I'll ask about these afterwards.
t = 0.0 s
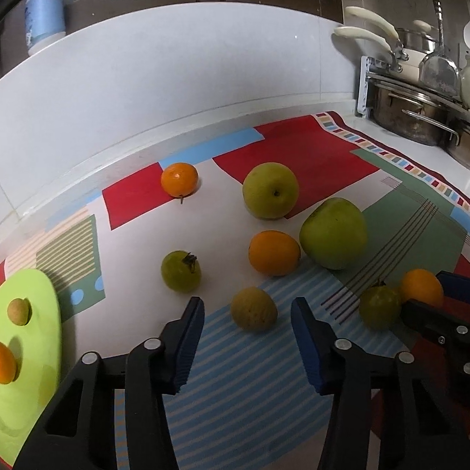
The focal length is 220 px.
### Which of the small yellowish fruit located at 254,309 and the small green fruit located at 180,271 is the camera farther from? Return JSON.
{"answer": "small green fruit"}

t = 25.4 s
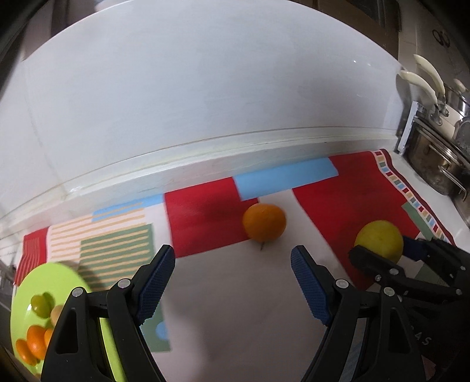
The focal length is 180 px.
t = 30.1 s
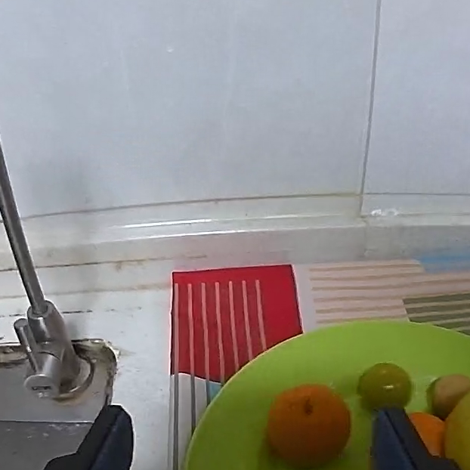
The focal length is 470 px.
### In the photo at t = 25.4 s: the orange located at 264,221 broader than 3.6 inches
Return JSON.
{"answer": false}

